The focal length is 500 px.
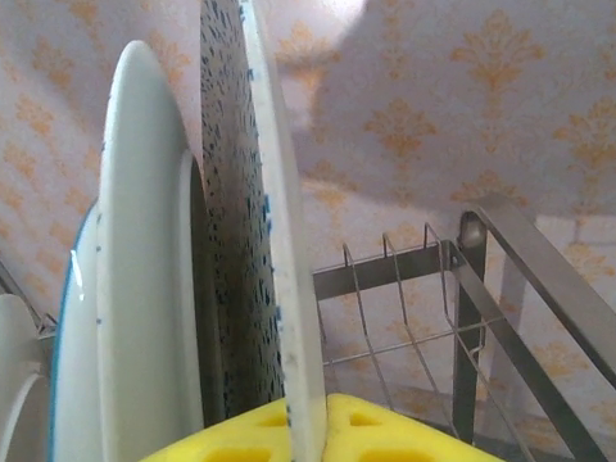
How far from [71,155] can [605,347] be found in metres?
0.57

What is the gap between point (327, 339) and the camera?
0.61 meters

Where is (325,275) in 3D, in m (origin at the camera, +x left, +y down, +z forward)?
(-0.012, 0.032, 0.361)

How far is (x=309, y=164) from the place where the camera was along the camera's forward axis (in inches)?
18.10

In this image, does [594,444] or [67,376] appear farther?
[594,444]

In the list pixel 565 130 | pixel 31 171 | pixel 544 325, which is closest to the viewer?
pixel 565 130

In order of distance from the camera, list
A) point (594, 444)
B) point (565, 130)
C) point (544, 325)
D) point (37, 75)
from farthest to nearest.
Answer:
point (37, 75)
point (544, 325)
point (565, 130)
point (594, 444)

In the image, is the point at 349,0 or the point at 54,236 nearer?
the point at 349,0

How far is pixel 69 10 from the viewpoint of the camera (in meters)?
0.46

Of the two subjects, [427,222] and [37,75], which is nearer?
[427,222]

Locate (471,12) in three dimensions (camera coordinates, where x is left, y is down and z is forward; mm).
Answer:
(-108, -144, 326)

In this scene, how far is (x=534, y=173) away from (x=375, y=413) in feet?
1.13

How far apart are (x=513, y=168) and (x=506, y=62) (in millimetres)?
84

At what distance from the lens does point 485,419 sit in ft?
1.92

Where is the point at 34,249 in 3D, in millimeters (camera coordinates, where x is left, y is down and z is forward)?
(422, 29, 775)

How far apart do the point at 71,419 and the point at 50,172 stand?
22.59 inches

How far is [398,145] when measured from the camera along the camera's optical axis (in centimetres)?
41.0

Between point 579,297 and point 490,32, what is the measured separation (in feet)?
0.62

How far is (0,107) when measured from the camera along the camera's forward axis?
1.930ft

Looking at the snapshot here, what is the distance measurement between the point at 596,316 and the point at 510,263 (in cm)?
22.1

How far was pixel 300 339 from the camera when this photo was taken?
6.6 centimetres

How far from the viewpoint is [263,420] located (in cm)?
7.9

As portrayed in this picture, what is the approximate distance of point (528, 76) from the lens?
13.23 inches
